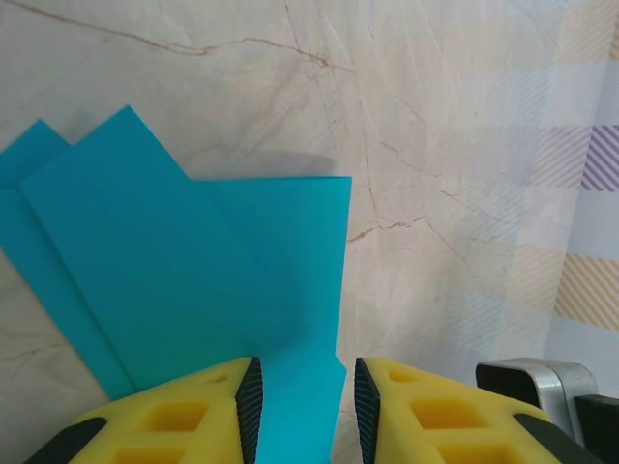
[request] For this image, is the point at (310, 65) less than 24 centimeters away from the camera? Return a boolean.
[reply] true
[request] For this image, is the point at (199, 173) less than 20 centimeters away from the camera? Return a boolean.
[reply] true
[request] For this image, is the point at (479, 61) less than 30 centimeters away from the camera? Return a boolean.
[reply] true
